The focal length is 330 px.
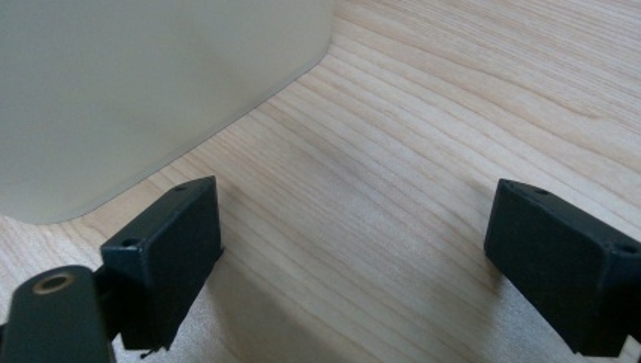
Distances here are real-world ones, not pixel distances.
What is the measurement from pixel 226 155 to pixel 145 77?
37 mm

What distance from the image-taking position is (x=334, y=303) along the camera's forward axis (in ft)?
0.30

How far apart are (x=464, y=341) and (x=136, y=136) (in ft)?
0.36

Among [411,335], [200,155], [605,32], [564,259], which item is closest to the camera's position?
[564,259]

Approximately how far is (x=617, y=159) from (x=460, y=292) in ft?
0.25

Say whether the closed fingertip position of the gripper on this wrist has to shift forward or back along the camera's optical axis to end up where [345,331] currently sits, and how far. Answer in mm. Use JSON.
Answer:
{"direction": "back", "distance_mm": 23}

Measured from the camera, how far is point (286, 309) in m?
0.09

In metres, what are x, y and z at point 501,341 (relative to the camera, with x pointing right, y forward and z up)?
(0.049, 0.088, -0.043)

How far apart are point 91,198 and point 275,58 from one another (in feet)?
0.25

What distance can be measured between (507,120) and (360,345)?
95 millimetres

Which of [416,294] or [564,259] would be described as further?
[416,294]

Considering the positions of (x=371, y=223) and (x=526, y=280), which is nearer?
(x=526, y=280)

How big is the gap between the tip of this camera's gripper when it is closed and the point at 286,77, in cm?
5.3

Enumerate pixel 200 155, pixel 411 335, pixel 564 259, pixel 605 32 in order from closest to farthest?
pixel 564 259 < pixel 411 335 < pixel 200 155 < pixel 605 32

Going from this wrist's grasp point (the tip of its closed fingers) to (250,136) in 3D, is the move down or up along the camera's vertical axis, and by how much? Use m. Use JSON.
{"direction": "up", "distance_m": 0.023}

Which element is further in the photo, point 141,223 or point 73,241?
point 73,241

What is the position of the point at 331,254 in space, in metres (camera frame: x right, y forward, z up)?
(0.004, 0.099, -0.022)

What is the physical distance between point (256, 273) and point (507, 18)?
15.4 centimetres

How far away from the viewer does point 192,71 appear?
9.5 cm

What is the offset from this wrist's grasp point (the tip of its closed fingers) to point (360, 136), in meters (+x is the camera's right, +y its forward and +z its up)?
(0.006, 0.007, 0.023)

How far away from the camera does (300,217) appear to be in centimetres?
10.5

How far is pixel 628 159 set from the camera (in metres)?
0.11

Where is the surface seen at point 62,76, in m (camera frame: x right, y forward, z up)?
(-0.057, 0.073, 0.023)

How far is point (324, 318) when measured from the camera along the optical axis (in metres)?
0.09

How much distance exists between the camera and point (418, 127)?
4.75 inches

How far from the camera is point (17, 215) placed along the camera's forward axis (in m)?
0.10

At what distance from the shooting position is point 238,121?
0.402ft
